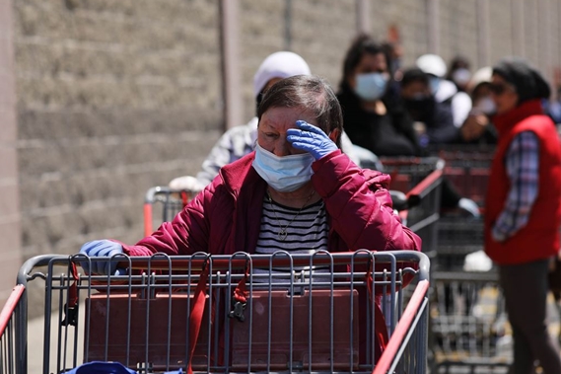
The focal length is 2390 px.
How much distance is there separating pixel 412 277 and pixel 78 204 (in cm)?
1110

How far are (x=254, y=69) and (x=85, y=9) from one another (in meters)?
7.06

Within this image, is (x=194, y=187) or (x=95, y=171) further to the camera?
(x=95, y=171)

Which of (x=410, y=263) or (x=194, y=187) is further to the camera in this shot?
(x=194, y=187)

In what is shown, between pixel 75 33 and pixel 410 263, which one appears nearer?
pixel 410 263

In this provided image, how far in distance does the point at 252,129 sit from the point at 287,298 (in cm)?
417

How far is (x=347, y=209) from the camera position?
6788mm

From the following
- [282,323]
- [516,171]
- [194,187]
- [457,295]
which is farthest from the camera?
[457,295]

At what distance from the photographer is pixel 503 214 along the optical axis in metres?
12.2

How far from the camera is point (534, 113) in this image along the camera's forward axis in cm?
1258

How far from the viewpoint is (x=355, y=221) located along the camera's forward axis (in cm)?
678

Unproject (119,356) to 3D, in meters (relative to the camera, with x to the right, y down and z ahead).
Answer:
(-0.44, 0.46, 6.56)

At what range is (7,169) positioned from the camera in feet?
51.2

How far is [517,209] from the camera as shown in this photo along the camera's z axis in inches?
477

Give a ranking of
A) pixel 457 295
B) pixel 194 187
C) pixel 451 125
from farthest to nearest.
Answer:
pixel 451 125 > pixel 457 295 > pixel 194 187

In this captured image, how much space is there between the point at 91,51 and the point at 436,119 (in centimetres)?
359

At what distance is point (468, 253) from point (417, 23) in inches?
1018

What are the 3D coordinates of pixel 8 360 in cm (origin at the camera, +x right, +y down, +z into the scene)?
(-71, 45, 623)

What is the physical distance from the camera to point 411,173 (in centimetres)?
1256

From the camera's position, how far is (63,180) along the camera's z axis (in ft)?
56.1

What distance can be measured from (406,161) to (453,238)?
71.2 inches

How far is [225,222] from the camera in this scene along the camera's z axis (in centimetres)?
719

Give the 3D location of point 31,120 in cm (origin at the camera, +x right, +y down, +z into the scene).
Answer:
(-169, -45, 1620)
